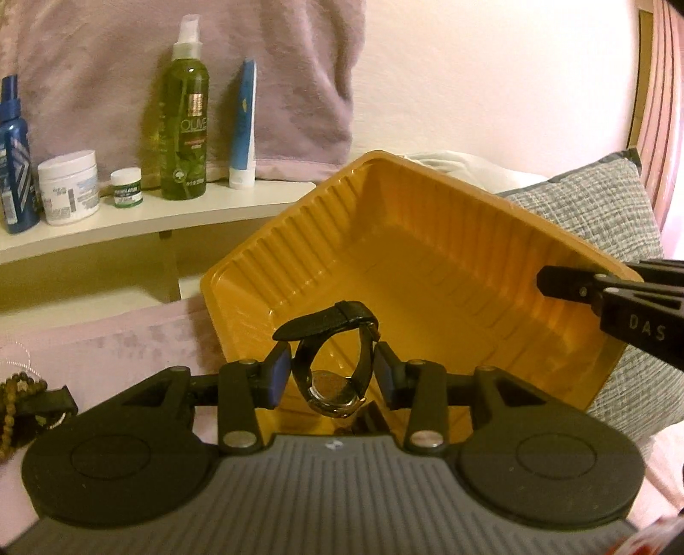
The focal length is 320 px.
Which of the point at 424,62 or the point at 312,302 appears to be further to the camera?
the point at 424,62

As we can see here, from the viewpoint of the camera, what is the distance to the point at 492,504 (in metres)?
0.04

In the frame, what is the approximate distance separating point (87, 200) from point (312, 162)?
249 mm

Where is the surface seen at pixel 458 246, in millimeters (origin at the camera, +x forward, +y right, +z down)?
(237, 97, -20)

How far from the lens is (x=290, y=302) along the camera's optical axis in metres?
0.29

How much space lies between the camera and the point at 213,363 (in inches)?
9.01

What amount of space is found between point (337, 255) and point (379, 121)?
0.810 feet

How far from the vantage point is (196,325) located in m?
0.26

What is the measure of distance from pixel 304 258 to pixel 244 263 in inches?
2.17

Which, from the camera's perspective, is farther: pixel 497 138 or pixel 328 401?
pixel 497 138

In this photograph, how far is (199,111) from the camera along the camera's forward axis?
9.40 inches

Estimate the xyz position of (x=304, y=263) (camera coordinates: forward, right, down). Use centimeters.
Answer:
(29.1, -2.8, -0.8)

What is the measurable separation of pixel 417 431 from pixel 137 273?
13.92 inches

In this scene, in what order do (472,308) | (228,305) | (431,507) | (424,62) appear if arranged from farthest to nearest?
1. (424,62)
2. (228,305)
3. (472,308)
4. (431,507)

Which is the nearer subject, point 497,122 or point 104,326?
point 104,326

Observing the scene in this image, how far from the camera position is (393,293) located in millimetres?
255

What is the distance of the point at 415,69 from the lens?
1.318 ft

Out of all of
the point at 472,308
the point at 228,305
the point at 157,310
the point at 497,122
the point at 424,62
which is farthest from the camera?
the point at 497,122

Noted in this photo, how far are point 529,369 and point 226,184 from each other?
1.039 ft

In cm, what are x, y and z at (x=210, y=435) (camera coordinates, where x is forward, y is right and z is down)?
(17.6, -8.0, 10.6)

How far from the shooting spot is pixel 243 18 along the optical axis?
0.761 feet

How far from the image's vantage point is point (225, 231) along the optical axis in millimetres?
336

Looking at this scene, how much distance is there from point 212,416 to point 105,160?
0.26 meters
